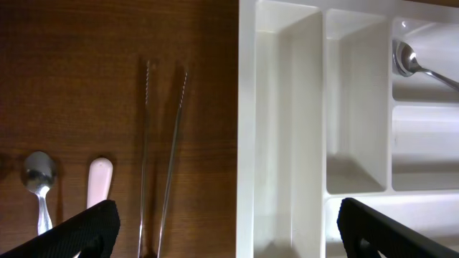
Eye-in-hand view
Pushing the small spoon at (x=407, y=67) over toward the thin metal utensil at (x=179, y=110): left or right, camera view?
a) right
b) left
b
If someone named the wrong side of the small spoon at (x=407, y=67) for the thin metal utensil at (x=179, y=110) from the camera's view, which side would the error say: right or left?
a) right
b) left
a
